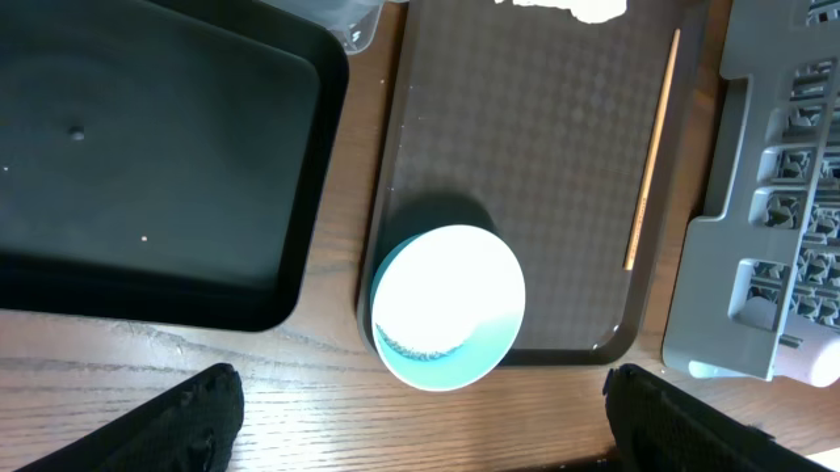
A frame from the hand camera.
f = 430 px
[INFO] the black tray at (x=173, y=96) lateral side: Left
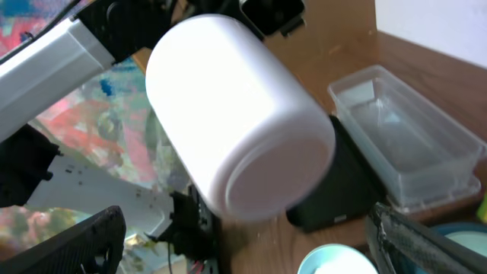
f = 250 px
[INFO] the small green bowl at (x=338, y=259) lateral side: Right
